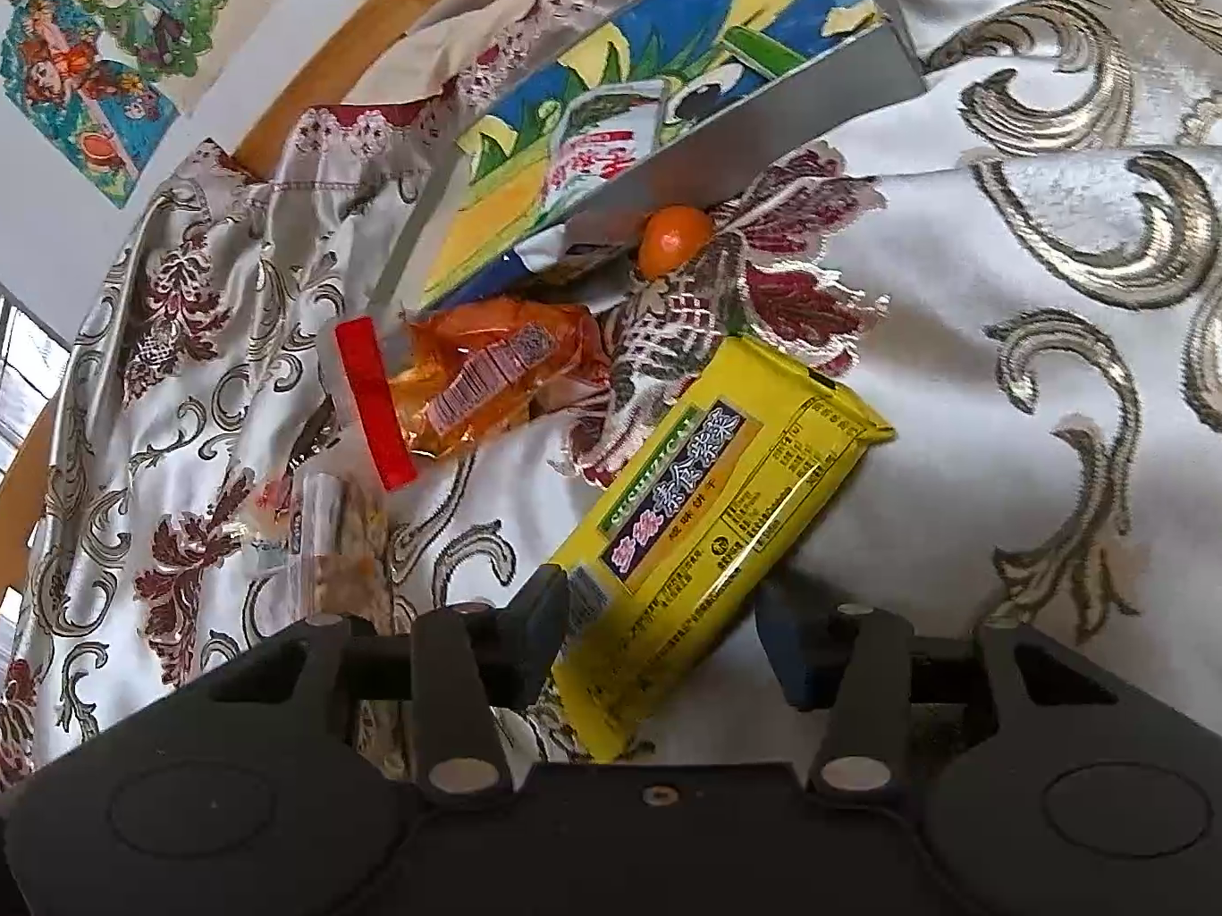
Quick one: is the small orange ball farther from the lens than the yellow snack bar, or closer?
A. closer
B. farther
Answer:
B. farther
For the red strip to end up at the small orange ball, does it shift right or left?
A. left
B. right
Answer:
B. right
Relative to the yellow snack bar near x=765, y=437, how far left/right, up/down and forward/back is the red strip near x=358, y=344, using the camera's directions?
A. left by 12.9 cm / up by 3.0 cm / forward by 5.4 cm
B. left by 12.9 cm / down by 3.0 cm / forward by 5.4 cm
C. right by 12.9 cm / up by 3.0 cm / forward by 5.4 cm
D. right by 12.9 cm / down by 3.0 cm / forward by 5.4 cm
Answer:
A. left by 12.9 cm / up by 3.0 cm / forward by 5.4 cm
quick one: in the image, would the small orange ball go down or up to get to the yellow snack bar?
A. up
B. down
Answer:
B. down
